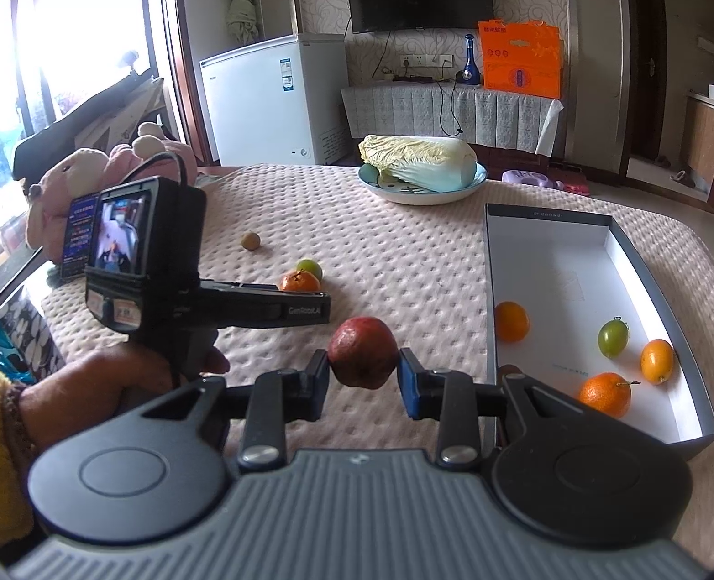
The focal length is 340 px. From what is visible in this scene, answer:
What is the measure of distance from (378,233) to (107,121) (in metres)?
1.213

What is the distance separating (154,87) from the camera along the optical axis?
106.8 cm

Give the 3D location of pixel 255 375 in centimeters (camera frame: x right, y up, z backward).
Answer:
(-8.2, -7.0, -26.2)

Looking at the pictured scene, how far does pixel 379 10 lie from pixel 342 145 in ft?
3.161

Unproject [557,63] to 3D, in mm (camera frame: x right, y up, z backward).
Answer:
(933, 1041, -1097)

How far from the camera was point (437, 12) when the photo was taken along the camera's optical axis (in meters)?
1.459

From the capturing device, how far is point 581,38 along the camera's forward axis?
1.184 metres

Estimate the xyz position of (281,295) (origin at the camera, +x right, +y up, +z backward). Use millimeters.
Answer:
(-44, -3, -197)

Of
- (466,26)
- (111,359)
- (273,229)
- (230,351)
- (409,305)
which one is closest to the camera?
(111,359)

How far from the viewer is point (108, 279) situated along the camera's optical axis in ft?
0.480

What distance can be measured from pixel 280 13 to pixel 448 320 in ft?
8.767

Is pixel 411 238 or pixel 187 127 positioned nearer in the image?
pixel 411 238

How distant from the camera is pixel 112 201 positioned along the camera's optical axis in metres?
0.151

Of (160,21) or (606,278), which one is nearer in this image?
(606,278)

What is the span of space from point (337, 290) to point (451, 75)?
80.06 inches

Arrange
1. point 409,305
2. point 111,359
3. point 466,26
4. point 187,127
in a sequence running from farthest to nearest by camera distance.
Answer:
1. point 187,127
2. point 466,26
3. point 409,305
4. point 111,359

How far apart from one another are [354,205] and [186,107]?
2254mm

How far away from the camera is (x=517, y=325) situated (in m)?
0.240

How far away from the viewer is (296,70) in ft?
5.023

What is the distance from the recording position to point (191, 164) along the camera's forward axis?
0.580 meters

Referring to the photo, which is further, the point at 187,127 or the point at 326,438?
the point at 187,127

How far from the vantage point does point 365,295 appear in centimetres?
32.8

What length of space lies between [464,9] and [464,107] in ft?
2.280
